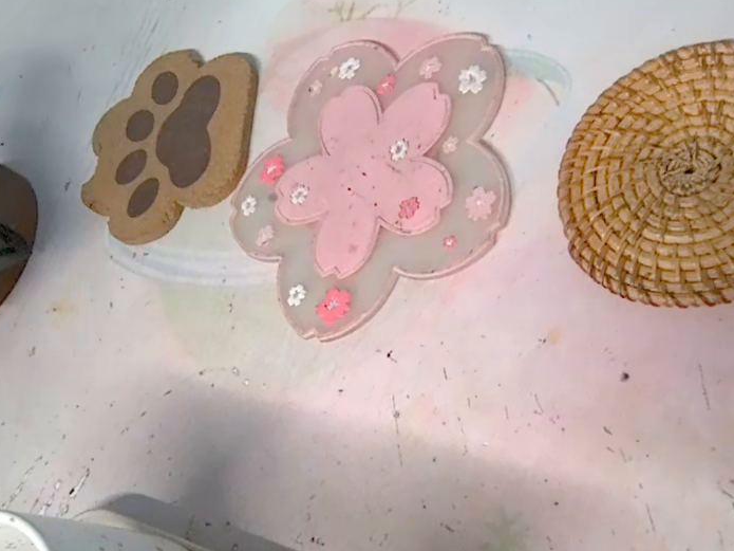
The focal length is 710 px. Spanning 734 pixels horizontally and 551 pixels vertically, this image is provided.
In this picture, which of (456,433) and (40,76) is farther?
(40,76)

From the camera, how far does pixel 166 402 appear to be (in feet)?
1.211

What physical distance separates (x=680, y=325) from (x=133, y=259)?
0.984 feet

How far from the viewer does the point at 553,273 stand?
0.963 ft

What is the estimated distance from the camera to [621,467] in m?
0.250

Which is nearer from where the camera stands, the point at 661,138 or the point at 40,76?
the point at 661,138

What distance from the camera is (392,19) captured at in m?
0.396

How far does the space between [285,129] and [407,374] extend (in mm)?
162

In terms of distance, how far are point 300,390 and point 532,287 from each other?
116 mm

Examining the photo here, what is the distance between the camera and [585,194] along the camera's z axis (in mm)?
297

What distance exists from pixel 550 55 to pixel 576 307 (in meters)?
0.119

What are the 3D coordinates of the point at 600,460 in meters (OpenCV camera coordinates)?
(0.088, 0.065, 0.255)

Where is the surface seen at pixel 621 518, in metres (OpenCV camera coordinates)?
(0.092, 0.082, 0.243)

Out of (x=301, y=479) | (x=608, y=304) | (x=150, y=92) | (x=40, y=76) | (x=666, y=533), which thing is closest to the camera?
(x=666, y=533)

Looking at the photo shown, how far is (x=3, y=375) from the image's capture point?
439 mm

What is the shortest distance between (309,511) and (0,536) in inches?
4.65

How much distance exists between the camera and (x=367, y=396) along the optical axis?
312mm

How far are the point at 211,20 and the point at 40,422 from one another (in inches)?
9.84

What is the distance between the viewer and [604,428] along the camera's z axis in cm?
25.9

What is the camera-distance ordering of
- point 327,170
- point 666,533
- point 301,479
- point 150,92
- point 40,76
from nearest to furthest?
point 666,533 → point 301,479 → point 327,170 → point 150,92 → point 40,76

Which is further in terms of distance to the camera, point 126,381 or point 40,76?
point 40,76

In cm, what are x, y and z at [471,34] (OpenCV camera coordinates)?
(5.4, -10.8, 36.6)

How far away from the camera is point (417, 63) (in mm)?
374
